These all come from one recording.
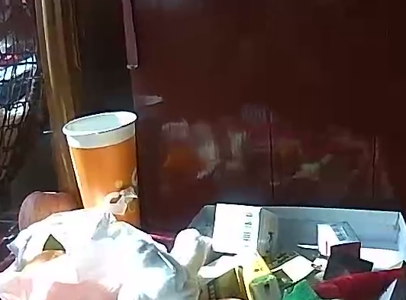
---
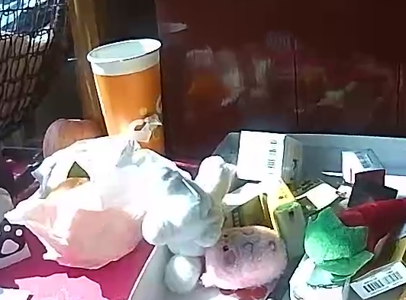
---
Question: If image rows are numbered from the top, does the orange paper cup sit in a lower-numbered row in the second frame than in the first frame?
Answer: yes

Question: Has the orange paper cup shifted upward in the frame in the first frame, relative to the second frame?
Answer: no

